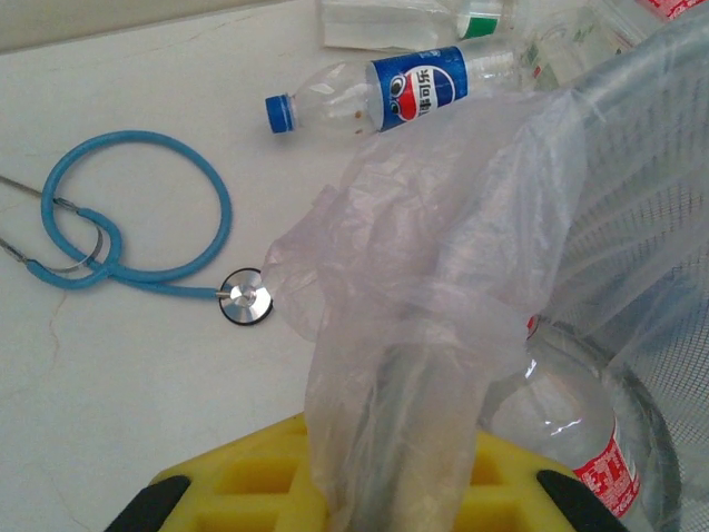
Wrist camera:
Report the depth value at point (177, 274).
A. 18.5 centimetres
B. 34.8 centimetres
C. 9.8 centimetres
B
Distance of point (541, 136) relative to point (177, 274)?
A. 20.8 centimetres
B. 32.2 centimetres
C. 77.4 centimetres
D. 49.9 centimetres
B
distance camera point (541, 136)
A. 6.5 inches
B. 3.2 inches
B
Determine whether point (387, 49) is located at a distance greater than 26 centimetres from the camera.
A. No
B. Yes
B
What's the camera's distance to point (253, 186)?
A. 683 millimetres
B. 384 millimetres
B
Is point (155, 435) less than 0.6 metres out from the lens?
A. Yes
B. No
A
